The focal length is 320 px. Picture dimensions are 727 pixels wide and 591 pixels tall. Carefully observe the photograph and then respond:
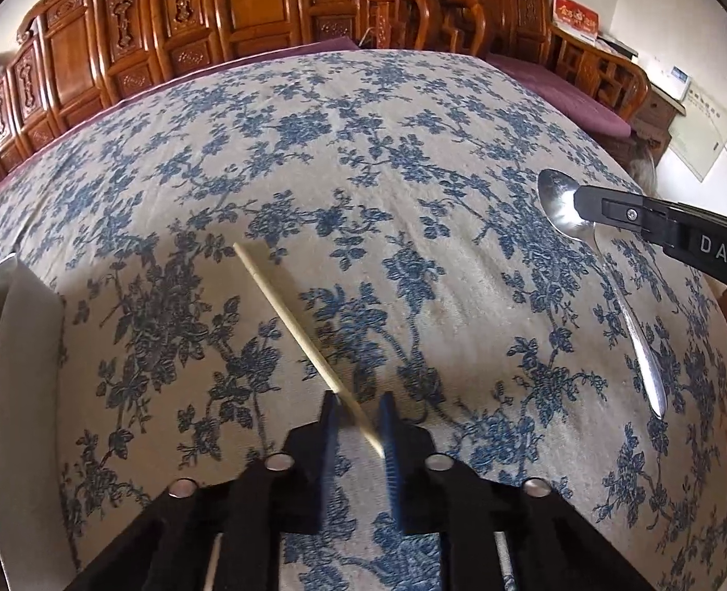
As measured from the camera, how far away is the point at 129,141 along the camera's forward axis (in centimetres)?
26.8

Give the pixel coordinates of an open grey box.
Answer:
[22,384]

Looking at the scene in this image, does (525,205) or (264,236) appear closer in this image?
(264,236)

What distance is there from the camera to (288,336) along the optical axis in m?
0.14

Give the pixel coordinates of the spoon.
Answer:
[561, 207]

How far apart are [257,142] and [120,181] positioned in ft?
0.45

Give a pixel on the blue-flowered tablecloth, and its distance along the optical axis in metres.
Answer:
(360, 176), 0.207 metres

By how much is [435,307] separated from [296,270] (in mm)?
73

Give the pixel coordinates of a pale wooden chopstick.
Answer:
(298, 332)

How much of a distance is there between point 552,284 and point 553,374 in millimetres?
57

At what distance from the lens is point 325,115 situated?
0.860 feet

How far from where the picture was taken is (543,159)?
0.24 metres

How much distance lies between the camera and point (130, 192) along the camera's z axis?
20.8 cm

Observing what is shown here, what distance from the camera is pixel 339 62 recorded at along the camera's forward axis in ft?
1.21

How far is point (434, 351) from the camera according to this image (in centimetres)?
14.0

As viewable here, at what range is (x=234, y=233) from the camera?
0.582 feet

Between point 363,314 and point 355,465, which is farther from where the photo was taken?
point 363,314

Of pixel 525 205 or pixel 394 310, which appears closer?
pixel 394 310

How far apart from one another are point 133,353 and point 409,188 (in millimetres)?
192

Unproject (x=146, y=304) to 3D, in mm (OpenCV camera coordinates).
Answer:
(-122, 3, 150)

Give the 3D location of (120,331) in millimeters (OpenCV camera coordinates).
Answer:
(-136, 17, 140)
